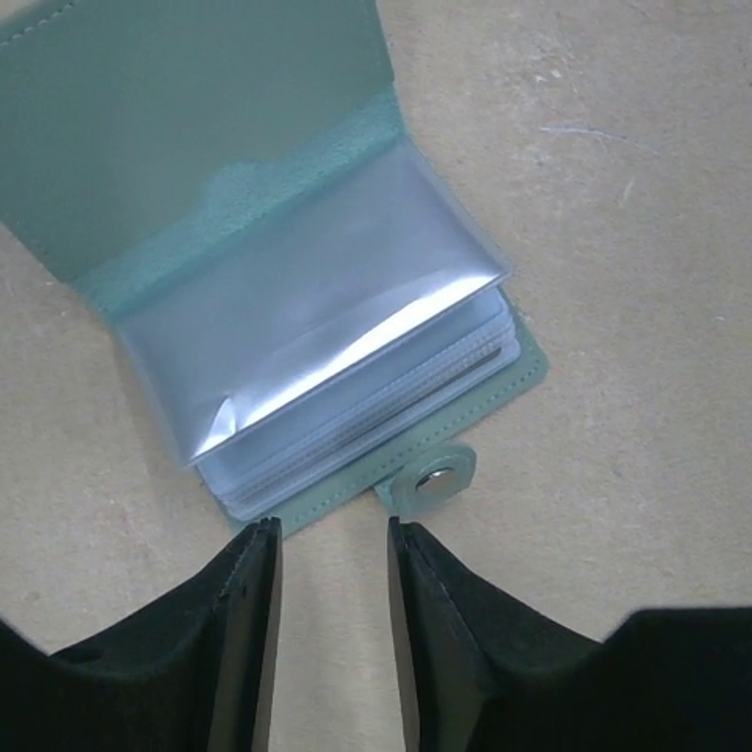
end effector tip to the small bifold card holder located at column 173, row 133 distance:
10.5 cm
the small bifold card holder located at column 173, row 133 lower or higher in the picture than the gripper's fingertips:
higher
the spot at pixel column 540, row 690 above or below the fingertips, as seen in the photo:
below
